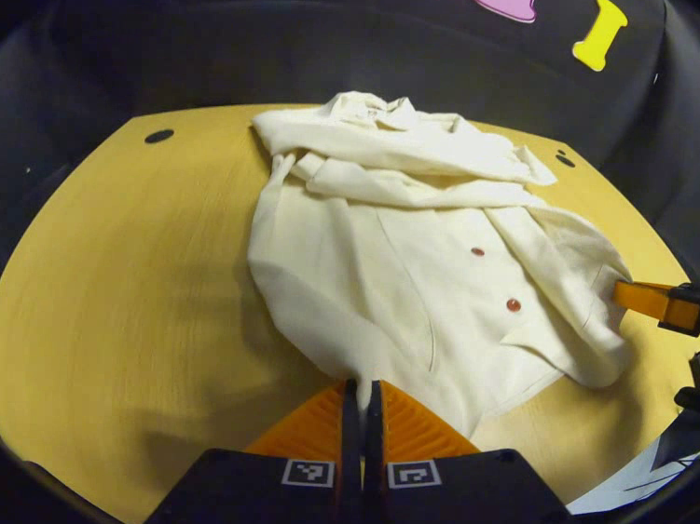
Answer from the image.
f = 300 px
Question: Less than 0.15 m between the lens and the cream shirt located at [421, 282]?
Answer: No

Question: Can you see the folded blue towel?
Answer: No

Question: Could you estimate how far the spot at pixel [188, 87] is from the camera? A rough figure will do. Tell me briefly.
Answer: Depth: 0.40 m.

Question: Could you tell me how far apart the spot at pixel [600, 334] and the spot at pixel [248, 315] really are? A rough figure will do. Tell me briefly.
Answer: The distance is about 0.29 m.

